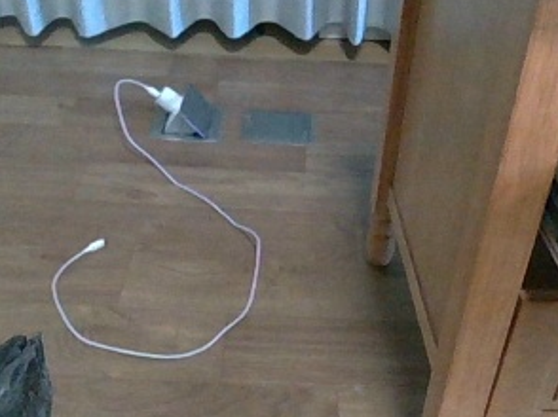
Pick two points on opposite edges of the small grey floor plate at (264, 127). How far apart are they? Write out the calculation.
Real size ~ 12.3 cm
Edges: (241, 125), (312, 129)
Size in pixels = sqrt((312 - 241)**2 + (129 - 125)**2) = 71 px
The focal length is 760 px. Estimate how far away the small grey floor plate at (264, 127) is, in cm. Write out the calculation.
Distance from the camera = focal length * real size / size in pixels = 760 * 12.3 / 71 = 131.7 cm
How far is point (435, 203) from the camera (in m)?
0.669
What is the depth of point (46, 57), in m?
1.569
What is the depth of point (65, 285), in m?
0.960
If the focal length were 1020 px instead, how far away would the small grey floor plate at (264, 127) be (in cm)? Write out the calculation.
Distance from the camera = focal length * real size / size in pixels = 1020 * 12.3 / 71 = 176.7 cm
